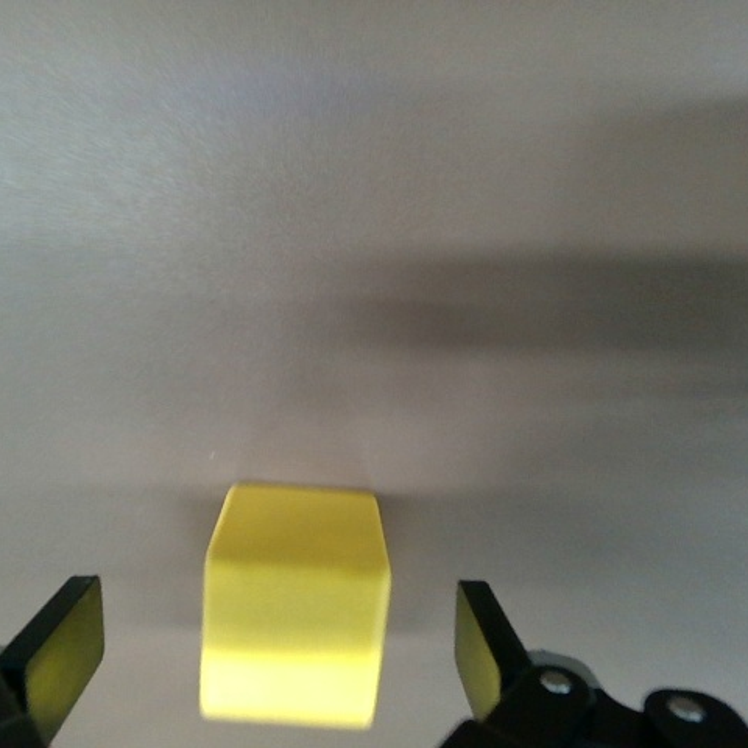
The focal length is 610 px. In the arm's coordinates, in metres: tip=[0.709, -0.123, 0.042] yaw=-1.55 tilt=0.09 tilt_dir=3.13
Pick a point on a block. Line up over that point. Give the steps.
Block: at (298, 568)
Going straight down, the gripper lands at: (285, 595)
Gap right in the image ≈ 0.004 m
Gap up in the image ≈ 0.010 m
Image right, in the arm's axes = (cos(yaw), sin(yaw)) = (cos(-1.55), sin(-1.55)) = (0.021, -1.000)
Image up, in the arm's axes = (-sin(yaw), cos(yaw)) = (1.000, 0.021)
Move = gap right · image right + gap up · image up = 0.004 · (0.021, -1.000) + 0.010 · (1.000, 0.021) = (0.010, -0.004) m
Target = tip + move = (0.709, -0.123) + (0.010, -0.004) = (0.719, -0.127) m
Length of the move = √(0.010² + (-0.004)²) = 0.011 m
Lined up before the move (within 0.02 m)? 0.011 < 0.02, so yes
